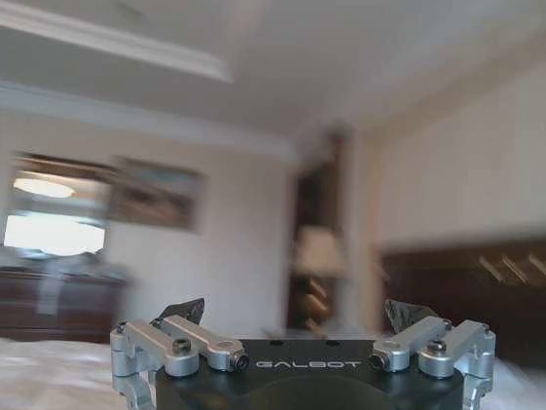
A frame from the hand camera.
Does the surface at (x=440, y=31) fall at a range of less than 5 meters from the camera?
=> yes
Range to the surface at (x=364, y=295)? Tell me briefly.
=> 2.49 meters from the camera.
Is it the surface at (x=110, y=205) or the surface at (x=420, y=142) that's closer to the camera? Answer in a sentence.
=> That would be the surface at (x=420, y=142).
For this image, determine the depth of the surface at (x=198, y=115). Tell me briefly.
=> 3.78 meters.
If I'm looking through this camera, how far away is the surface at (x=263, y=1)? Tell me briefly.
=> Around 2.20 meters.
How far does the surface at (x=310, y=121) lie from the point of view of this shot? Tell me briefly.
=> Roughly 3.72 meters from the viewpoint.
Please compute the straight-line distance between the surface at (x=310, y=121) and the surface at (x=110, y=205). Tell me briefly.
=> Close to 2.05 meters.
